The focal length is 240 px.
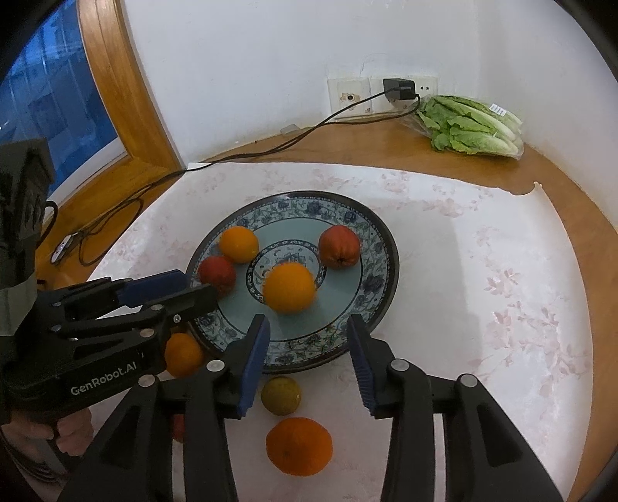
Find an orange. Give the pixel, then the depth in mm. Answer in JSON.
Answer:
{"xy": [289, 287], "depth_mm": 147}

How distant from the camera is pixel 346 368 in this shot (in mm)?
141

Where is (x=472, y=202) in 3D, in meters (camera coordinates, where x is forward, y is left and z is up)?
(0.217, -0.183, 0.064)

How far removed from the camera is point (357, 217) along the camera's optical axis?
207 mm

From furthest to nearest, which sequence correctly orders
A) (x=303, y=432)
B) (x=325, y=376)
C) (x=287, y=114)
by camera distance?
(x=287, y=114)
(x=325, y=376)
(x=303, y=432)

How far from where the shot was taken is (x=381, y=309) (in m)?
0.142

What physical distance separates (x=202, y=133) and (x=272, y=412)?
479 mm

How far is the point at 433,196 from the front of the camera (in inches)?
9.17

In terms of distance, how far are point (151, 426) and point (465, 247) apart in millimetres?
236

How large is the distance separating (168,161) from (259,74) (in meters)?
0.252

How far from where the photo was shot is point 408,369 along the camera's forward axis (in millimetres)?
77

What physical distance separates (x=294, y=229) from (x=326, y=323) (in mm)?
101

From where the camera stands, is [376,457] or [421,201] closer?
[376,457]

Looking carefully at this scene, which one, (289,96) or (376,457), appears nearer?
(376,457)

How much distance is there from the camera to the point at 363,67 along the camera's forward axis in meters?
0.356

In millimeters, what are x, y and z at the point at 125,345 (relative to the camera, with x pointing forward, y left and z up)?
(67, 72, -34)

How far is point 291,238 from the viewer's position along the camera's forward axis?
217 millimetres

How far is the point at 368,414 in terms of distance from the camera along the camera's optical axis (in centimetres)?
11.8
